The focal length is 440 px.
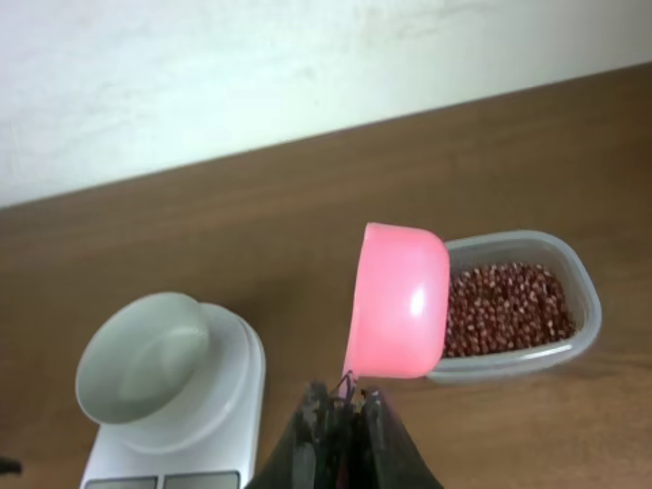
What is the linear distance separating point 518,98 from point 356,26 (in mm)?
246

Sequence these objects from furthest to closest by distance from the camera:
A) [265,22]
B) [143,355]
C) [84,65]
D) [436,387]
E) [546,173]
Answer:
1. [84,65]
2. [265,22]
3. [546,173]
4. [143,355]
5. [436,387]

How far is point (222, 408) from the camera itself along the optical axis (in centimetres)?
38.0

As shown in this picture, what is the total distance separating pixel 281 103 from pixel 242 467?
1.525 ft

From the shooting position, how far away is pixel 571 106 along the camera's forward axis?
56.2 centimetres

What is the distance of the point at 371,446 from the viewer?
6.6cm

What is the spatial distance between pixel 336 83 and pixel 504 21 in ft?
0.75

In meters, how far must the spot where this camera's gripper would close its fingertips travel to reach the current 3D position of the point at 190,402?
0.31

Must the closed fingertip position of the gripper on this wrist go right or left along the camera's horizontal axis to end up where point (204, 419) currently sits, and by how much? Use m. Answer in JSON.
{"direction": "left", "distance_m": 0.108}

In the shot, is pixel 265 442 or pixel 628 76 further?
pixel 628 76

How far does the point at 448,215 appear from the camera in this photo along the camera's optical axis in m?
0.50

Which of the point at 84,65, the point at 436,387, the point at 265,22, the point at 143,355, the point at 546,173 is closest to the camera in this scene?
the point at 436,387

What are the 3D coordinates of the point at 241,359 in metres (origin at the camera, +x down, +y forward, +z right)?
(0.104, 0.406, -0.076)

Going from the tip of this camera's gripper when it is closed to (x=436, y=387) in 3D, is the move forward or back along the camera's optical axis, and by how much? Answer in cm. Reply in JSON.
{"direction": "forward", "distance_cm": 28.4}

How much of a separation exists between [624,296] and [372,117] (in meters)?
0.40

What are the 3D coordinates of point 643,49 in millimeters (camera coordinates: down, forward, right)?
(-264, 565, 429)

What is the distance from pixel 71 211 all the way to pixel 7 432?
13.51 inches

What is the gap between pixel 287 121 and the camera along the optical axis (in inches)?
25.55

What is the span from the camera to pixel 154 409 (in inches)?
15.37

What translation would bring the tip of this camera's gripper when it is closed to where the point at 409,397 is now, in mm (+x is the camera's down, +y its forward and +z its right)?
(98, 285, 67)

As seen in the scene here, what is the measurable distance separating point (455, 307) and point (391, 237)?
28.7cm

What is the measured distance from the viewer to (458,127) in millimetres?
594

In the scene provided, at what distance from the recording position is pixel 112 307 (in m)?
0.55

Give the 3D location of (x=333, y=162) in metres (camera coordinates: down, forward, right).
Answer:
(-0.114, 0.613, 0.011)

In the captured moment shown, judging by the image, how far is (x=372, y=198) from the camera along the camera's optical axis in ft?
1.80

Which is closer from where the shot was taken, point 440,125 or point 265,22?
point 265,22

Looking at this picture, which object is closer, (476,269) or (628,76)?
(476,269)
